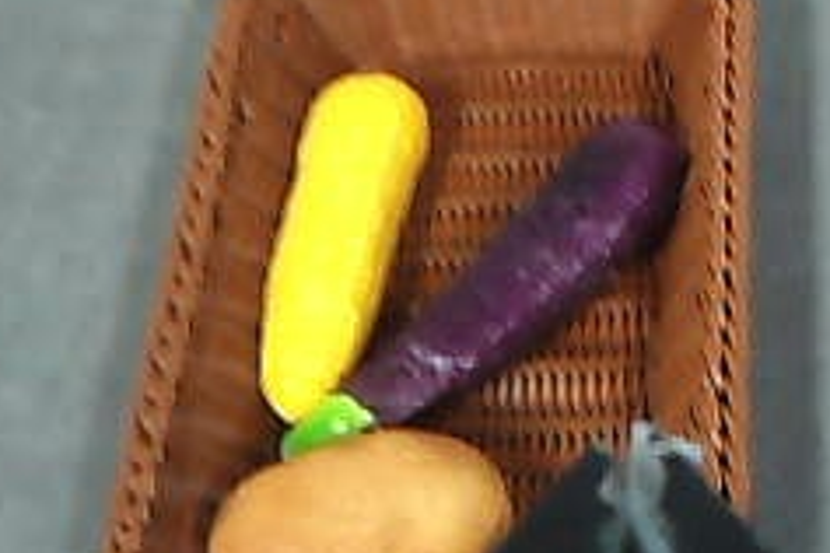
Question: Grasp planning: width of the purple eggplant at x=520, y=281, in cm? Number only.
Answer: 3.4

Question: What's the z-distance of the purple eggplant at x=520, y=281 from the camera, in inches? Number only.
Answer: 20.6

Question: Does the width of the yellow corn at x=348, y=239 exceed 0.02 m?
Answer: Yes.

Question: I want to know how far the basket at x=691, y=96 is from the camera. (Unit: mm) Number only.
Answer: 569

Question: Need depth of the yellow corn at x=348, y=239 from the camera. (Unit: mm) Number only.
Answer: 530

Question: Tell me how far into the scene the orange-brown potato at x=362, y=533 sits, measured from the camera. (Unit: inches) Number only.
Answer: 18.2

